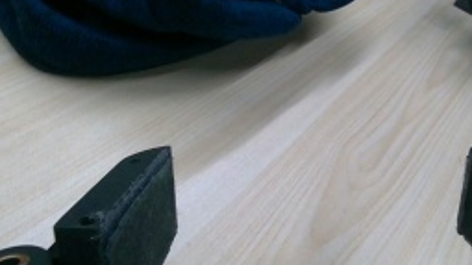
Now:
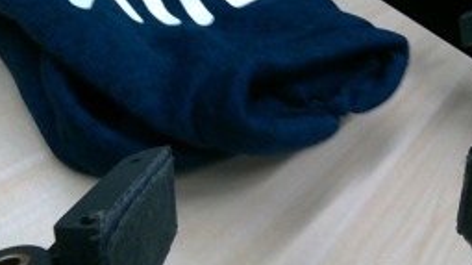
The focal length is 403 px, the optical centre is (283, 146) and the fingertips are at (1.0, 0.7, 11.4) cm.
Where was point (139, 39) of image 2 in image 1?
out of view
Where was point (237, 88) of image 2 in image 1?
out of view
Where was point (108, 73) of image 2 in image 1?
out of view
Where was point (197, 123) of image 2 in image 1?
[150, 1]
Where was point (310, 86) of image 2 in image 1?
out of view
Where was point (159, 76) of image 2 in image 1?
out of view
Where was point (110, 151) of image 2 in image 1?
[69, 38]
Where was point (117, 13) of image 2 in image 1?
out of view
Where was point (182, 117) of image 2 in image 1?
out of view
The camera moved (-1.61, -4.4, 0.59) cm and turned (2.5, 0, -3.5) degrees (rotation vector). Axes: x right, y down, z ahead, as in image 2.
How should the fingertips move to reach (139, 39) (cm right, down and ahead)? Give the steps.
Match in image 1: out of view, so can't triangulate
Depth by eye ≈ 18.6 cm
Right of the camera = (x - centre x) × depth / focal length = (139 - 283) × 18.6 / 403 = -6.6 cm
Down from the camera = (y - centre y) × depth / focal length = (39 - 146) × 18.6 / 403 = -4.9 cm
Offset = (right, down, depth) - fingertips = (-6.6, -4.9, 18.6) - (1.0, 0.7, 11.4) = (-7.6, -5.6, 7.2) cm
Would closing now pinch that exact spot? no
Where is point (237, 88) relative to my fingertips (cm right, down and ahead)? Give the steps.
Match in image 1: out of view, so can't triangulate
Depth by eye ≈ 15.1 cm
Right of the camera = (x - centre x) × depth / focal length = (237 - 283) × 15.1 / 403 = -1.7 cm
Down from the camera = (y - centre y) × depth / focal length = (88 - 146) × 15.1 / 403 = -2.2 cm
Offset = (right, down, depth) - fingertips = (-1.7, -2.2, 15.1) - (1.0, 0.7, 11.4) = (-2.7, -2.9, 3.7) cm
Would closing now pinch that exact spot? no
